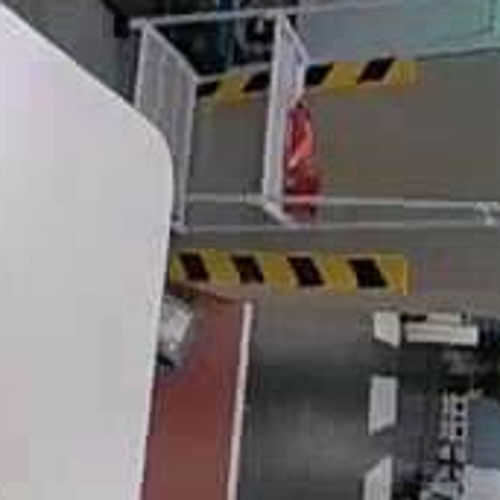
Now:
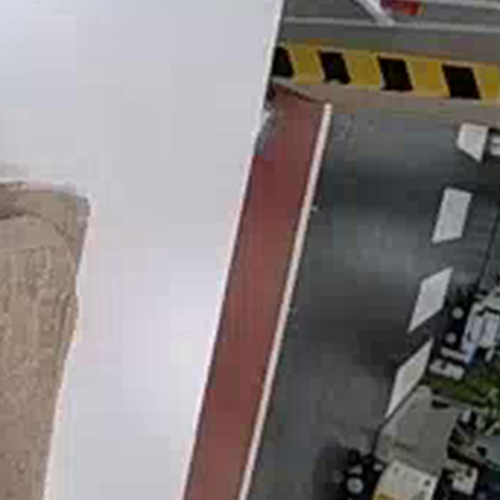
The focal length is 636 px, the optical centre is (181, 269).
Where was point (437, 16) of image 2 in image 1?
[334, 216]
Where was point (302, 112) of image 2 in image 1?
[223, 314]
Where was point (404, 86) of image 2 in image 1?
[316, 281]
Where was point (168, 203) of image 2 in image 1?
[55, 413]
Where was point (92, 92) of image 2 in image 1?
out of view
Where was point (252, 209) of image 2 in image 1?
[183, 414]
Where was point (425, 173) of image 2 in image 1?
[349, 364]
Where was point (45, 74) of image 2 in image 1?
out of view
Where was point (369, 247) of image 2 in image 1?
[308, 443]
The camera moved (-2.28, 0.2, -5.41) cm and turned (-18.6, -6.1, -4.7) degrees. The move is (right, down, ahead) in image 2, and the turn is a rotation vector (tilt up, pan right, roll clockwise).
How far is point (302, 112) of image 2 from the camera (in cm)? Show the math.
In image 1: (223, 314)
Lens distortion: small
Corrected for the turn = (223, 314) rotated by (18.6, 6.1, 4.7) degrees = (299, 110)
Disparity in x = 299 - 302 = -3 px, too small to triangulate
Depth ≈ 270.0 cm
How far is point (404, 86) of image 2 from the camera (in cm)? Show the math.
In image 1: (316, 281)
Lens distortion: small
Corrected for the turn = (316, 281) rotated by (18.6, 6.1, 4.7) degrees = (405, 81)
Disparity in y = 81 - 86 = -5 px, too small to triangulate
Depth ≈ 186.7 cm
